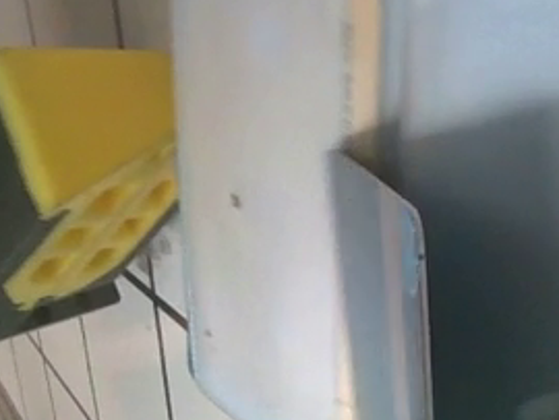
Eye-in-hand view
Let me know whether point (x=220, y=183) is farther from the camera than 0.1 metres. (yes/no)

yes

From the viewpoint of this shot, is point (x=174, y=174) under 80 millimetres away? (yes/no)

no

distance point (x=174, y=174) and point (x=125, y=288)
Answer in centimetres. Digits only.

10.5

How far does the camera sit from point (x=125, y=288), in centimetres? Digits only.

28.4

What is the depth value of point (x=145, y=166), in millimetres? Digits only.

178

